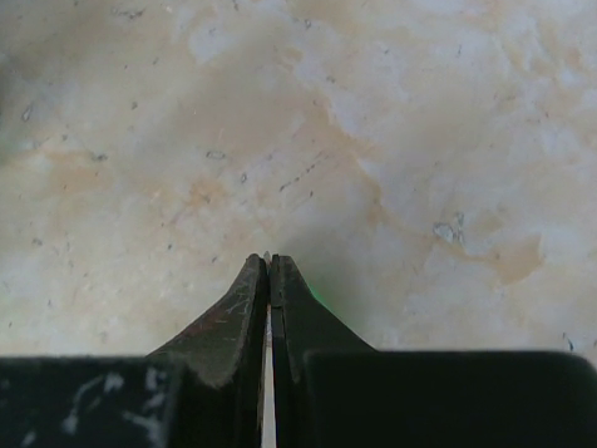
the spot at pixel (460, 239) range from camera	6.9 inches.
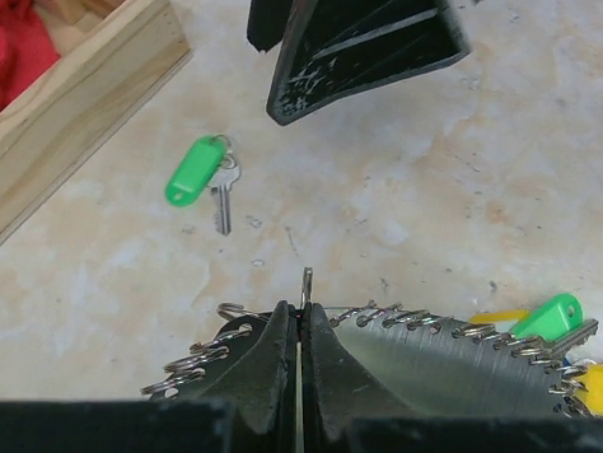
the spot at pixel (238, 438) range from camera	1.5 inches.
